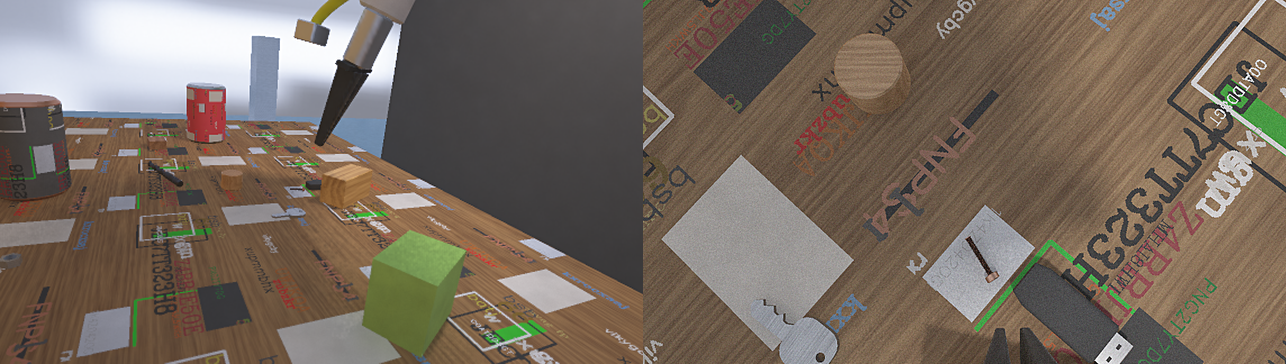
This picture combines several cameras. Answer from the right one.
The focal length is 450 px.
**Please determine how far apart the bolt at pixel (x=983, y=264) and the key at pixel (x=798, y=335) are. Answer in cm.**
approx. 8.3 centimeters

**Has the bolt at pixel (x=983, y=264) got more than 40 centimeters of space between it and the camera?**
no

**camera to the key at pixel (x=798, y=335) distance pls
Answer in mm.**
approx. 189 millimeters

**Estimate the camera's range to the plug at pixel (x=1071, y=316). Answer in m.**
approx. 0.178 meters

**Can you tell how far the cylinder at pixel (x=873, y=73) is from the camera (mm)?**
approx. 187 millimeters

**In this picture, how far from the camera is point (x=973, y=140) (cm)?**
approx. 20.3 centimeters

